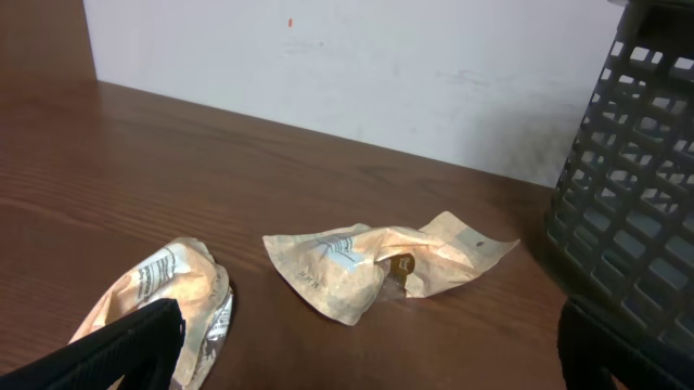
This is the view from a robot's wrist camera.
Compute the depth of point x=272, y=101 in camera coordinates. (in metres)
0.615 m.
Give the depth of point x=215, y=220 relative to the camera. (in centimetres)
37.7 cm.
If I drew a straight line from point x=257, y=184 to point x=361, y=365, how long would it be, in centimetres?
26.5 cm.
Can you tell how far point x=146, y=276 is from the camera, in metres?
0.225 m.
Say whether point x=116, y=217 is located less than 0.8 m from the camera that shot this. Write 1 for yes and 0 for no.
1
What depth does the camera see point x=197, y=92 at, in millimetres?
630 mm.
